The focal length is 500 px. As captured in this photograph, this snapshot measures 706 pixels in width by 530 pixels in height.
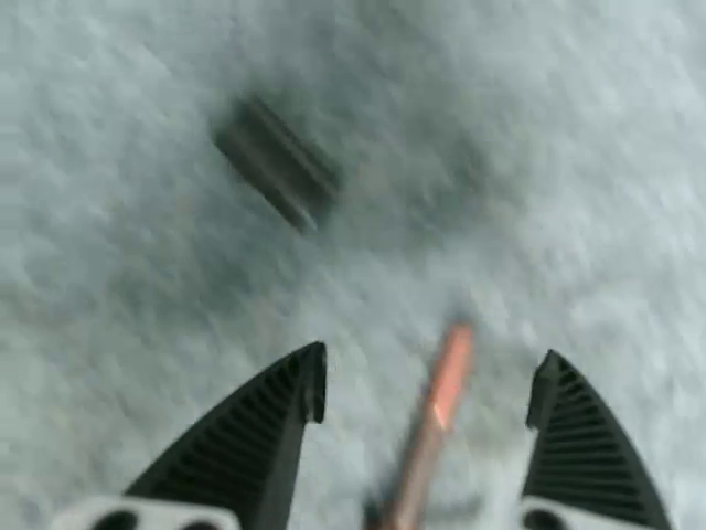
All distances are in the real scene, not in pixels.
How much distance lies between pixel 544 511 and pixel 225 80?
0.133 meters

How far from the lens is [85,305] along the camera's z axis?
141 mm

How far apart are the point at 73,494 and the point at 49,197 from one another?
0.084 meters

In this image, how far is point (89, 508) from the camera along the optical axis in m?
0.069

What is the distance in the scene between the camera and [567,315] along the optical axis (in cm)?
16.5

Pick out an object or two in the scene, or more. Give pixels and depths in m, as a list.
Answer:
- copper bolt (439, 414): 0.158 m

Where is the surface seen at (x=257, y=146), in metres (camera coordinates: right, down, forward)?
(-0.031, -0.034, 0.144)

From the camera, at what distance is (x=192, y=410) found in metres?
0.146

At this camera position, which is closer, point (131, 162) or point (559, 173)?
point (131, 162)

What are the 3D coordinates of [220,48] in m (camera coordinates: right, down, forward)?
(-0.042, -0.063, 0.145)

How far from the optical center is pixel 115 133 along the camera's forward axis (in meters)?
0.141

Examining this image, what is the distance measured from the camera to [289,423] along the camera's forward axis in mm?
101

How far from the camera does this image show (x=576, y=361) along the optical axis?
166 mm

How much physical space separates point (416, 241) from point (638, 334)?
3.31 inches

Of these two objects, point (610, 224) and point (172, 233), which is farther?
point (610, 224)

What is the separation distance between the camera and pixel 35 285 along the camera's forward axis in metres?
0.139

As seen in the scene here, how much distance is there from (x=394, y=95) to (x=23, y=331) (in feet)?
0.415

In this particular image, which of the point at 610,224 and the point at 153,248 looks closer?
the point at 153,248
